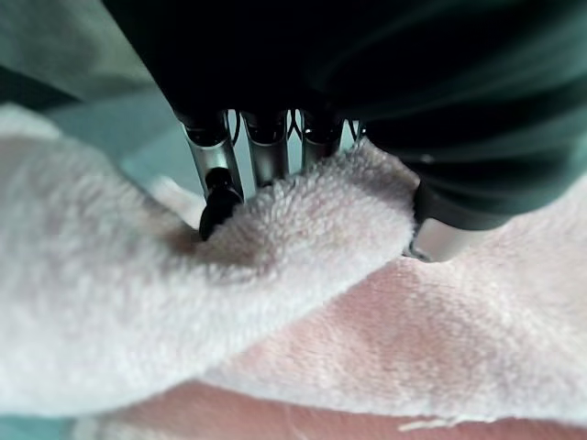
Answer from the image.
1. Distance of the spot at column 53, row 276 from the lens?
7.8cm
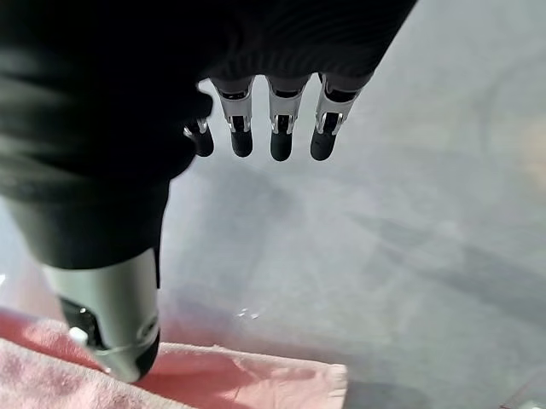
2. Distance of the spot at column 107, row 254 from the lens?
6.0cm
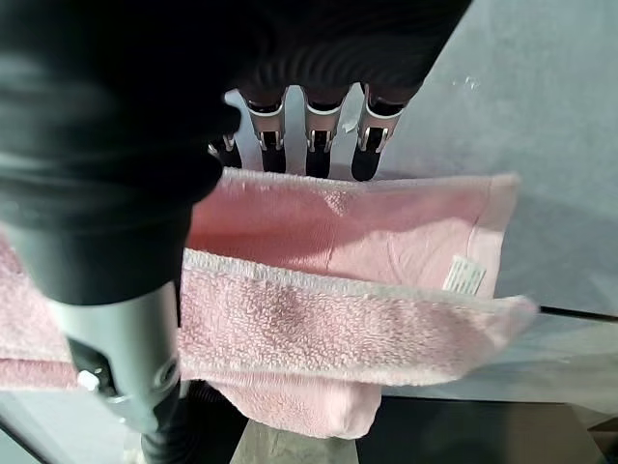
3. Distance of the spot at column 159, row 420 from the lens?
9.2cm
